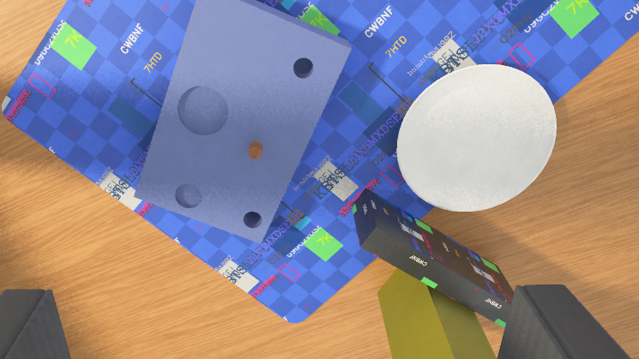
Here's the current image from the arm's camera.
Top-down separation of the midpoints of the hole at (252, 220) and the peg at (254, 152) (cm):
7.2 centimetres
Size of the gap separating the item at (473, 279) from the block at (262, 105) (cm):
7.2 centimetres
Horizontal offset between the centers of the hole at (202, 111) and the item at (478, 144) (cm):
24.3 centimetres
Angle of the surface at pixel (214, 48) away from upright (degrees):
90°
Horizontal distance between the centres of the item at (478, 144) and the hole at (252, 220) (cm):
21.2 centimetres
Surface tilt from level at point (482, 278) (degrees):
90°
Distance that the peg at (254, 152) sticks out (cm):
1.4 centimetres
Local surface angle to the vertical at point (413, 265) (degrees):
90°
